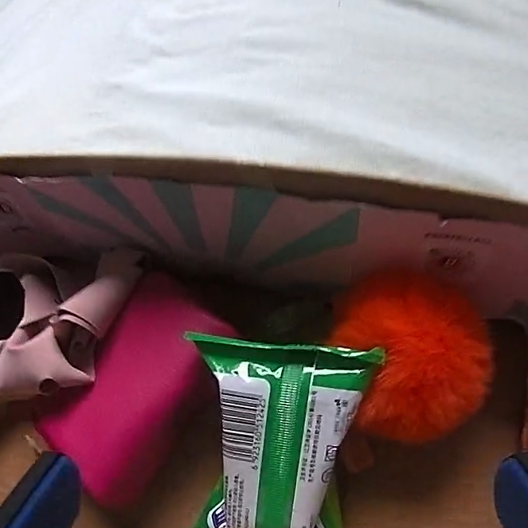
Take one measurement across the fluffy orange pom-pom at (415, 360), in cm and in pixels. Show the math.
Physical size ~ 6.9 cm
Edge pixels: (388, 270), (439, 436)
Apparent size = sqrt((439 - 388)**2 + (436 - 270)**2) = 174 px
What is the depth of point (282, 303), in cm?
23.4
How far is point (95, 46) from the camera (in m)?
0.354
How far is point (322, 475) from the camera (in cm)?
17.9
